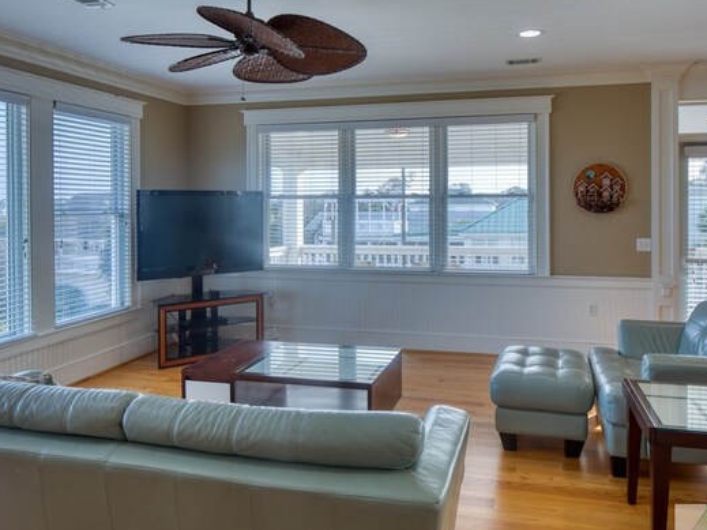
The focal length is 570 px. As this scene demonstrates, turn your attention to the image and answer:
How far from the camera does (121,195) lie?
5247mm

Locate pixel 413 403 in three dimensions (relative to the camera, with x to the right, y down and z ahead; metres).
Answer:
(0.42, 0.98, 4.00)

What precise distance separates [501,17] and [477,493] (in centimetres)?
284

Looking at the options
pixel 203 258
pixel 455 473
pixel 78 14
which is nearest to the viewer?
pixel 455 473

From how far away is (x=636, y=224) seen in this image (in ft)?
16.2

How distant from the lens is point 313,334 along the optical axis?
231 inches

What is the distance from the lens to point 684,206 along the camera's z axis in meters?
5.05

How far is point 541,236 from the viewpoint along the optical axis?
17.0 ft

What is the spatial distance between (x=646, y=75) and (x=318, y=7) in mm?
3024

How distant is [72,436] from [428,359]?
3883 millimetres

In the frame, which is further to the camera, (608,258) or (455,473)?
(608,258)

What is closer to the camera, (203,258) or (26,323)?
(26,323)

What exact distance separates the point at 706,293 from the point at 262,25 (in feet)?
15.6

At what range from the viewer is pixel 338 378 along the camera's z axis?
324 cm

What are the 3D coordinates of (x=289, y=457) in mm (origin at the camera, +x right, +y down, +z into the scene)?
(-170, 514, 1533)

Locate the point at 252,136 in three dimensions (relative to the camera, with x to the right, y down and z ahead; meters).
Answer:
(-1.03, -1.32, 5.96)

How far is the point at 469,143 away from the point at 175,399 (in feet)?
13.9

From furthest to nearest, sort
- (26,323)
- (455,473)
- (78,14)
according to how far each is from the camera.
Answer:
(26,323)
(78,14)
(455,473)

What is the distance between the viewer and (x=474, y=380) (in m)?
4.56

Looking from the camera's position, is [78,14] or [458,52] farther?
[458,52]

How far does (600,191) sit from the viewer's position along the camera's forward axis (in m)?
4.95

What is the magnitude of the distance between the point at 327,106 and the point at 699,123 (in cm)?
349

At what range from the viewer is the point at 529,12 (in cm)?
353
